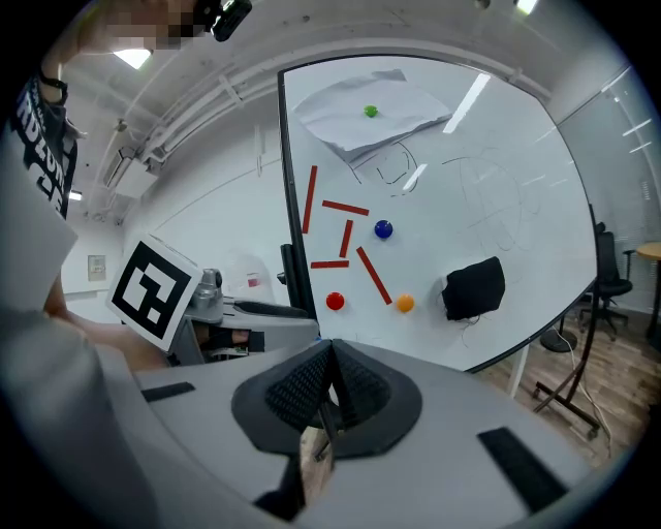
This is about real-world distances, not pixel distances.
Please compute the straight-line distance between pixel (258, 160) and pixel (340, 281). Somewhere around 1648mm.
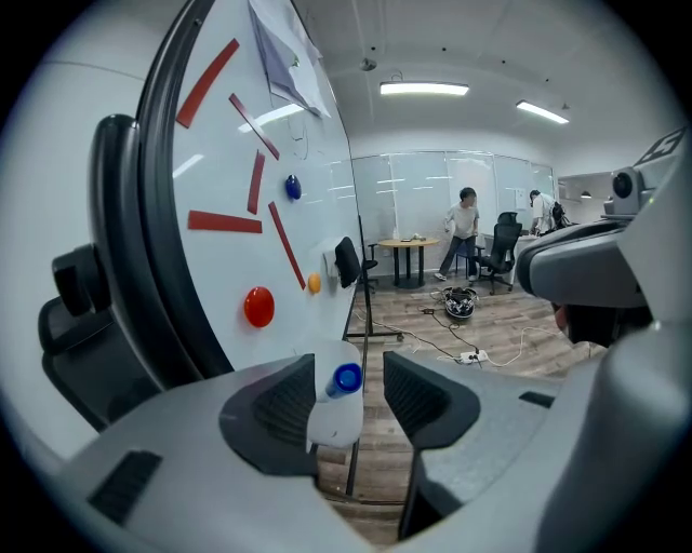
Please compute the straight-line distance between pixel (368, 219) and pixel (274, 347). Somewhere around 3102mm.
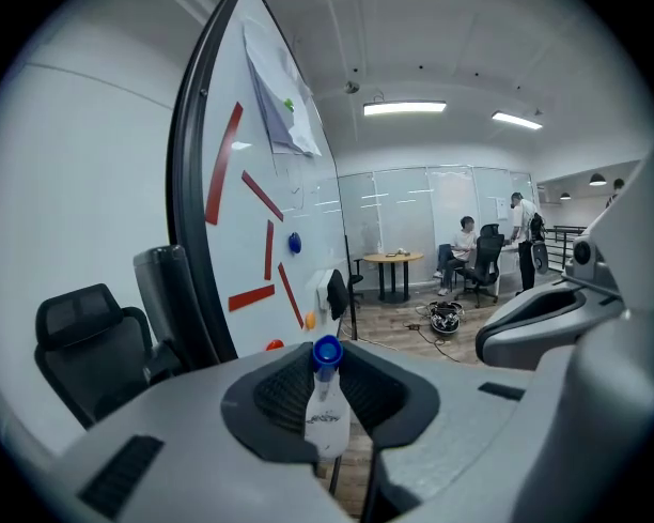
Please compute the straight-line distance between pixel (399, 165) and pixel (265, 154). Somewhere around 3426mm.
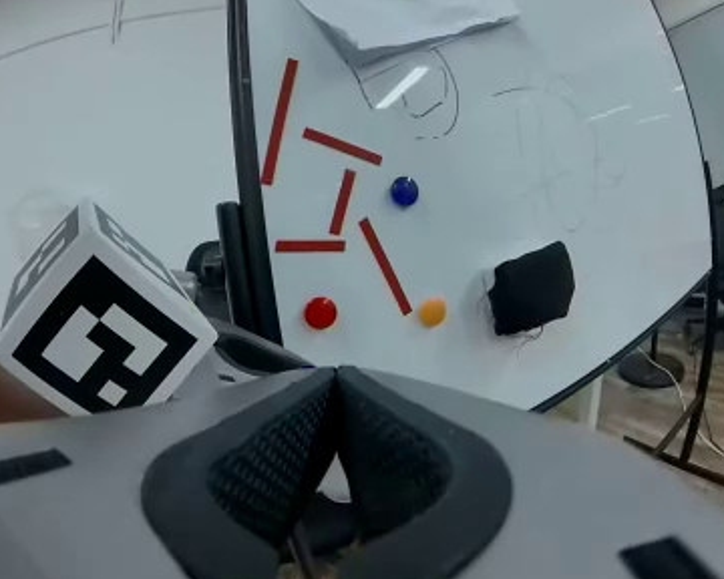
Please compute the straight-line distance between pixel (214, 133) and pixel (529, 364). Somewhere around 1199mm.
